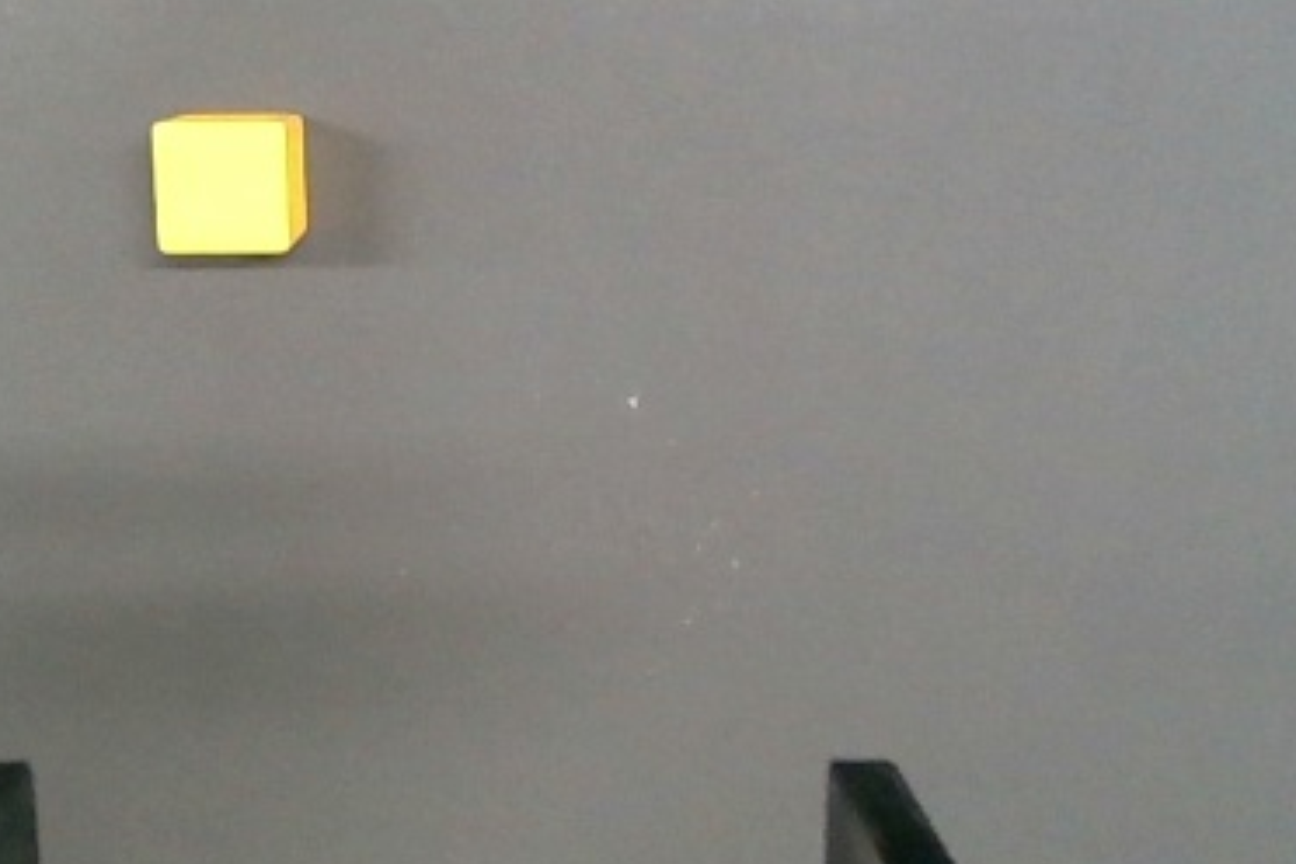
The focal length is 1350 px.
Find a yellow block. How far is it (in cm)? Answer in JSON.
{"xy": [224, 168], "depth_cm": 50.9}
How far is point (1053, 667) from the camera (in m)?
0.59
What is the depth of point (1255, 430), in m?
0.57
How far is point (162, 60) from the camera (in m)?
0.55
